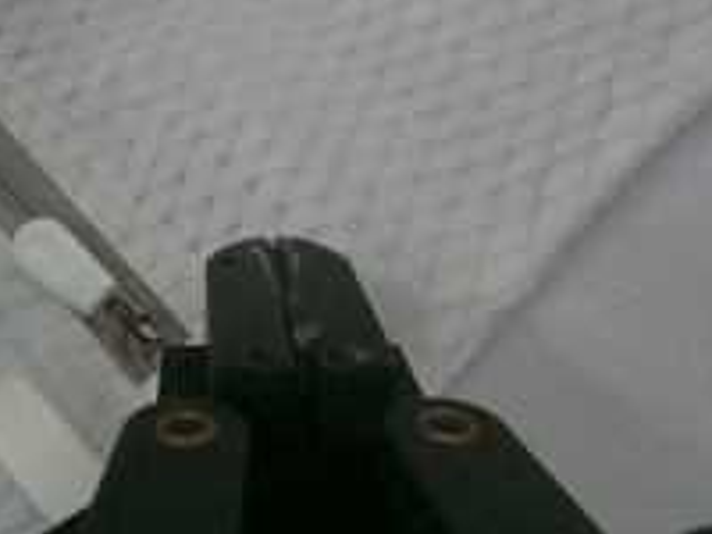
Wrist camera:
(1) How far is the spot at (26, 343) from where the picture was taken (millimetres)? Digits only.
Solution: 125
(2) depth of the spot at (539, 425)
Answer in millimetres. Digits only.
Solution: 117
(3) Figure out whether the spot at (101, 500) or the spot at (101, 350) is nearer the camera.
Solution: spot at (101, 500)
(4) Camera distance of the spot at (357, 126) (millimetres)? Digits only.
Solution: 140
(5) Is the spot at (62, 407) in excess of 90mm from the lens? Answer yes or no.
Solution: Yes.
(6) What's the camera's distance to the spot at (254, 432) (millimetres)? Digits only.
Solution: 77
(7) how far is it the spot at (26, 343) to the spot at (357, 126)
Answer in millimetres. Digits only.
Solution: 69
